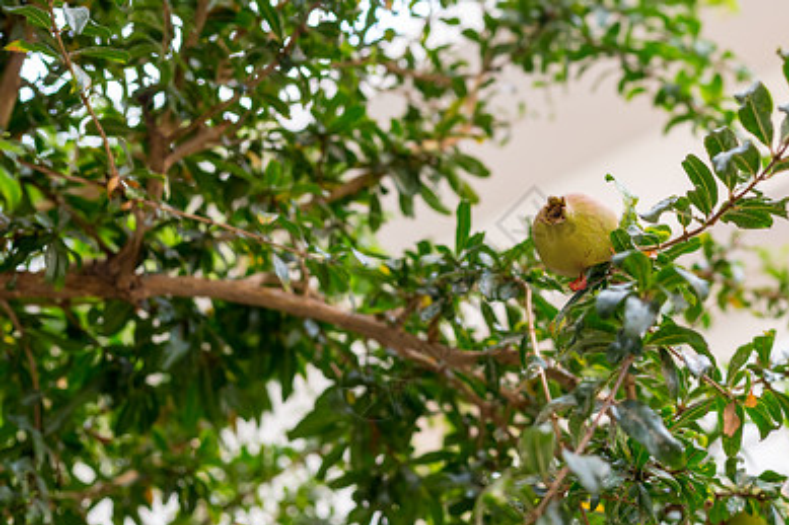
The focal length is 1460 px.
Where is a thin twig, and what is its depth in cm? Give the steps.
Location: (228, 228)
Endpoints: (134, 201), (319, 258)
Span in the image = √((319 - 134)² + (258 - 201)²) = 194 px
Actual span ≈ 17.8 cm
Depth = focal length × actual span / span in the image = 1460 × 17.8 / 194 = 134.0 cm
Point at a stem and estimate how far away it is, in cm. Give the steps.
Location: (581, 446)
Endpoints: (530, 523), (631, 355)
Span in the image = √((631 - 530)² + (523 - 355)²) = 196 px
Actual span ≈ 13.5 cm
Depth = focal length × actual span / span in the image = 1460 × 13.5 / 196 = 100.6 cm
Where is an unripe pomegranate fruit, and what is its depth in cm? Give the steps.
Location: (572, 234)
Endpoints: (544, 264), (601, 203)
Span in the image = √((601 - 544)² + (264 - 203)²) = 83 px
Actual span ≈ 6.7 cm
Depth = focal length × actual span / span in the image = 1460 × 6.7 / 83 = 117.9 cm
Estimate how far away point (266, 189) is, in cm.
152.6
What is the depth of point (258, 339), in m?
1.679
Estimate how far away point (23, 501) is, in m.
1.470
